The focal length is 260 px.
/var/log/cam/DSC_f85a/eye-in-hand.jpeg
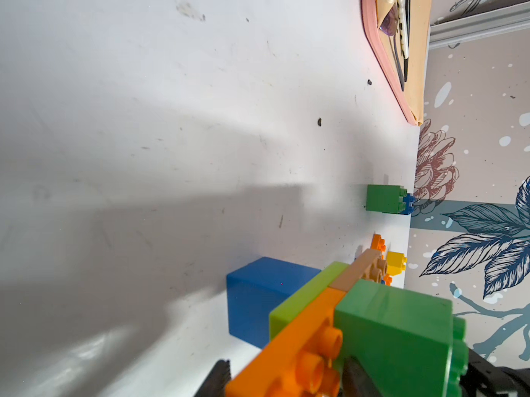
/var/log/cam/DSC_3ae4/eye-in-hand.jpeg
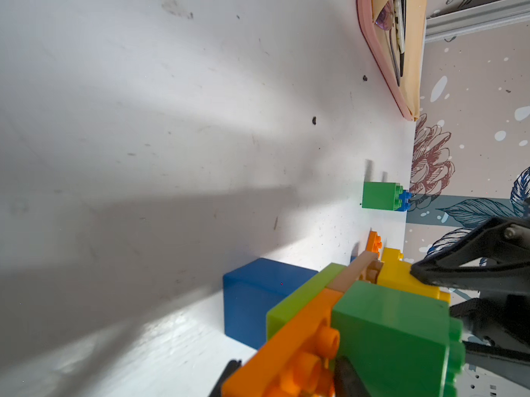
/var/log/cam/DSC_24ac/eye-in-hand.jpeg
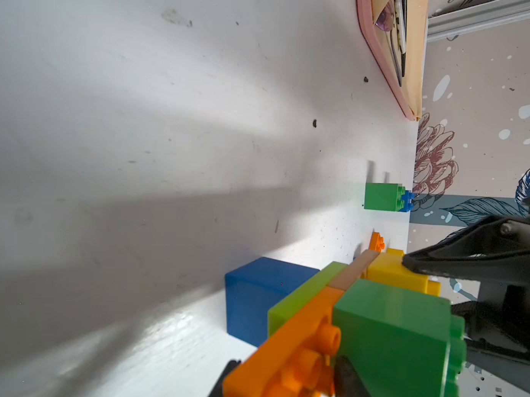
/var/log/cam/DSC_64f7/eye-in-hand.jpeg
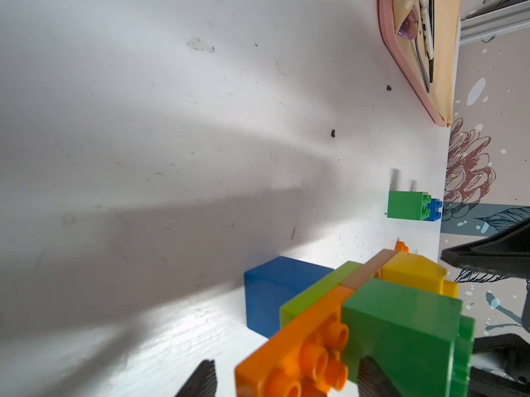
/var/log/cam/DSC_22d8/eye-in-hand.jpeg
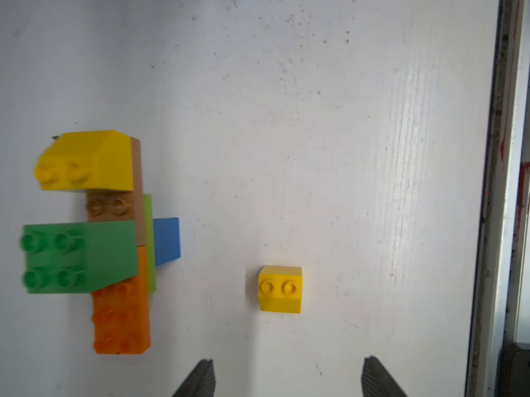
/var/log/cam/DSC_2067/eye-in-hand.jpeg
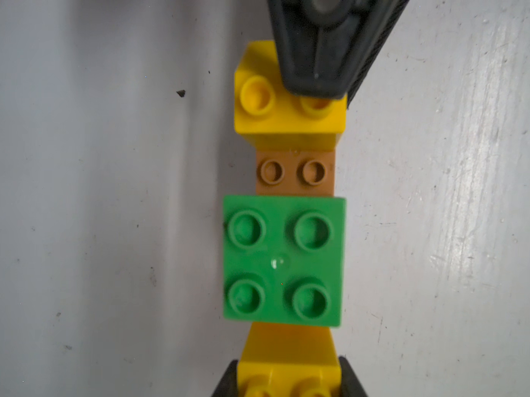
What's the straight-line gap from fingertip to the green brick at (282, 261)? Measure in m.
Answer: 0.042
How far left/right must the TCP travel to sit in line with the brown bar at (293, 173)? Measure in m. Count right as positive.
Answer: +0.003
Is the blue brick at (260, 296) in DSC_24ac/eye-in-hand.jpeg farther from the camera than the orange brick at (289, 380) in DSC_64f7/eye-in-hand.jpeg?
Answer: yes
